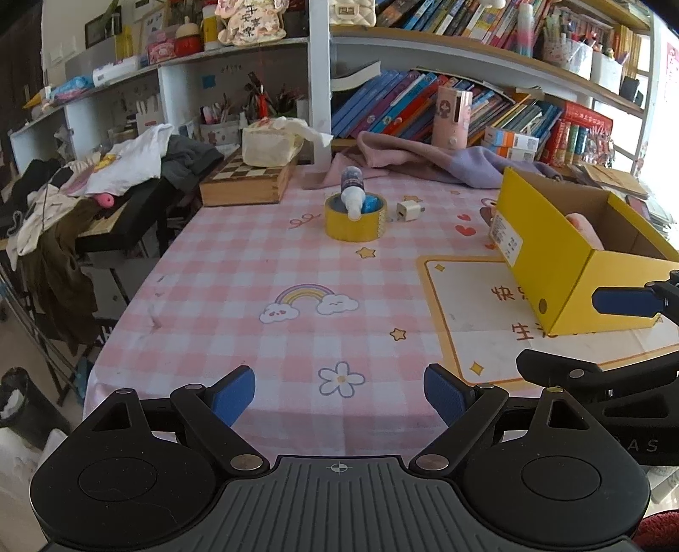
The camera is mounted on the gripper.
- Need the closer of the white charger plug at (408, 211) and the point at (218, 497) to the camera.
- The point at (218, 497)
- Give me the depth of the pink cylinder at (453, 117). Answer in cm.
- 60.2 cm
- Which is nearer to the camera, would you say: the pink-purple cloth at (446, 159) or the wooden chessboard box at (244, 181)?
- The wooden chessboard box
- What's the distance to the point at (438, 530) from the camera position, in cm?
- 4.1 cm
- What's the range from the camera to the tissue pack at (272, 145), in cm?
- 50.9 cm
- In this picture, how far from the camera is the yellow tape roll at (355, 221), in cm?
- 41.6 cm
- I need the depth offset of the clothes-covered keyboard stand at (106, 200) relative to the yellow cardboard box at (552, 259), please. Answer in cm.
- 21.7 cm
